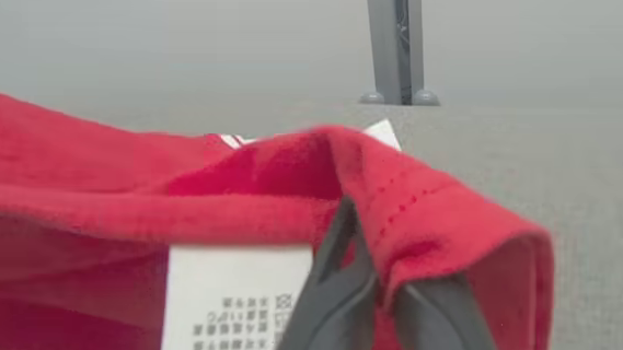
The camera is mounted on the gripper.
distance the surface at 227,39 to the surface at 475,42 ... 345 millimetres
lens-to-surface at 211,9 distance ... 758 millimetres
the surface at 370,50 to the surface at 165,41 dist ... 304 millimetres
